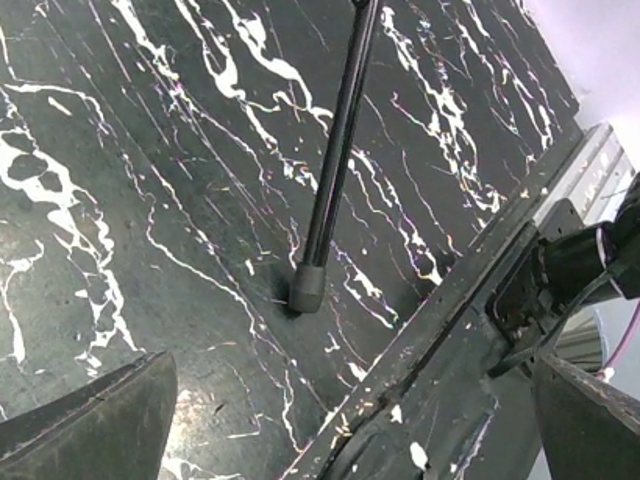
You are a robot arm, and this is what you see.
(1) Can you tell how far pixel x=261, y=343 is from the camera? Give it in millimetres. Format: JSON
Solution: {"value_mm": 311}
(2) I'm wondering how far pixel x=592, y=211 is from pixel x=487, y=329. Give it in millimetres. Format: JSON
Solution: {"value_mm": 258}
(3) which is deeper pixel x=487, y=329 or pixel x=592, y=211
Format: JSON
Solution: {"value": "pixel x=592, y=211"}
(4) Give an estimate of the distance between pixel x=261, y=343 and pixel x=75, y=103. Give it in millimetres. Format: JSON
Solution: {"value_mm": 142}
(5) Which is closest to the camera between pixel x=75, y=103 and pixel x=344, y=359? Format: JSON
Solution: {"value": "pixel x=75, y=103"}
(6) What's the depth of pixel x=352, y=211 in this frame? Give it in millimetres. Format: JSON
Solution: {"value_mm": 386}
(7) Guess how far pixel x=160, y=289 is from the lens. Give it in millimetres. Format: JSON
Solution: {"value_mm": 287}
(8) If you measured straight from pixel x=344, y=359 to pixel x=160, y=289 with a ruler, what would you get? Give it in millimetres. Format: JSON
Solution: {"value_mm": 113}
